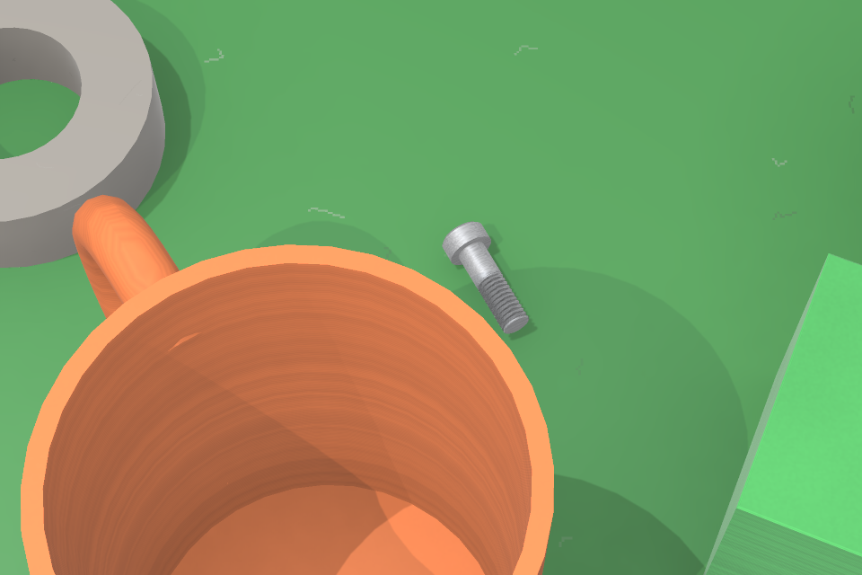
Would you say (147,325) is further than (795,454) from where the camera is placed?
No

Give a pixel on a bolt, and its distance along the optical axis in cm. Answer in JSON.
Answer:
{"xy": [485, 273], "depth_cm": 34.4}

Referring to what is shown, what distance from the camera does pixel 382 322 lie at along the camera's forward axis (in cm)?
25.9

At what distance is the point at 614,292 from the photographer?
1.148 feet

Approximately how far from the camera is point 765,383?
1.118 feet

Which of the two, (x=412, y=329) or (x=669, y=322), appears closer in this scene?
(x=412, y=329)

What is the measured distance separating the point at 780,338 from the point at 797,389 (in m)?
0.063

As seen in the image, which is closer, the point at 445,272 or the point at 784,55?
the point at 445,272

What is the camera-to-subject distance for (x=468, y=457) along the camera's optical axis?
0.925ft

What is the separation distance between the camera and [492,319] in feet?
1.139

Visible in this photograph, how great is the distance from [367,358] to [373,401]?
1.7cm

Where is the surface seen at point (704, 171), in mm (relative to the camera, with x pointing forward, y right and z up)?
(363, 58, 25)

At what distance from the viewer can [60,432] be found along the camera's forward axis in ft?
0.779

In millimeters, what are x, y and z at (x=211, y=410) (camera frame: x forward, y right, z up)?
(283, -36, -20)

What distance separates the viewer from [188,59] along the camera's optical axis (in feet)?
1.234

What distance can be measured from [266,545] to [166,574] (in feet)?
0.063

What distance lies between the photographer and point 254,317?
261mm

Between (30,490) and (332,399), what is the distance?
7.0 centimetres
